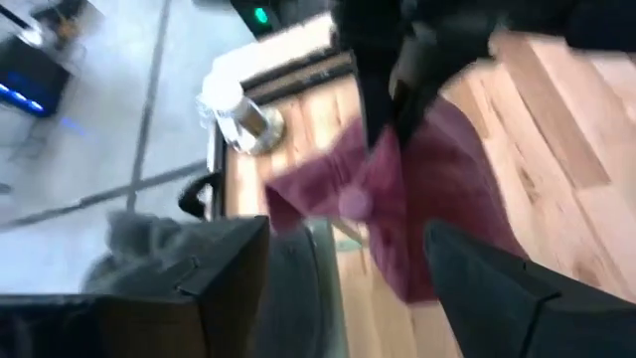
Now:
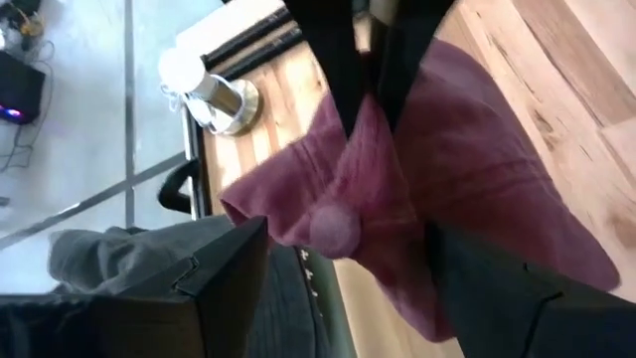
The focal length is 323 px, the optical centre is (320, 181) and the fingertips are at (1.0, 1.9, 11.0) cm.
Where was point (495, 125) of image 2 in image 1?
[471, 167]
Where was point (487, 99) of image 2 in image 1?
[469, 148]
